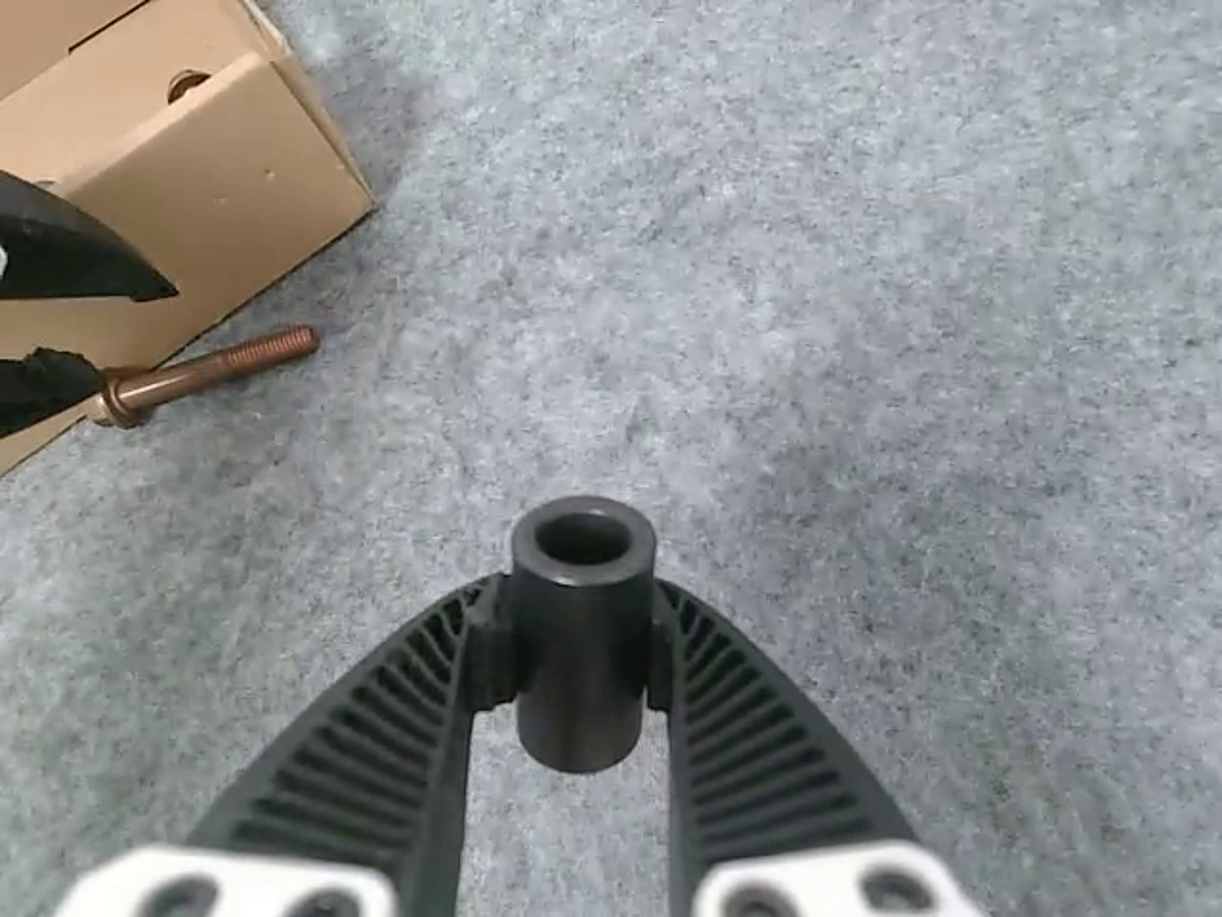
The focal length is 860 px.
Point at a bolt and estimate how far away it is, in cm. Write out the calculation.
Position in the image: (201, 373)
Endpoints: (97, 403), (312, 353)
Apparent size = √((312 − 97)² + (403 − 353)²) = 221 px
Actual size ≈ 6.8 cm
Depth = focal length × actual size ÷ apparent size = 860 × 6.8 ÷ 221 = 26.5 cm
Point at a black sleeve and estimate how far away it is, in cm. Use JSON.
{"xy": [583, 575], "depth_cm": 11.3}
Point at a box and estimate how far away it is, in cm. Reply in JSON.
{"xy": [174, 172], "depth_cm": 25.0}
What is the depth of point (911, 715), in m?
0.204
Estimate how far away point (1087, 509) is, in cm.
21.4
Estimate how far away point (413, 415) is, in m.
0.265
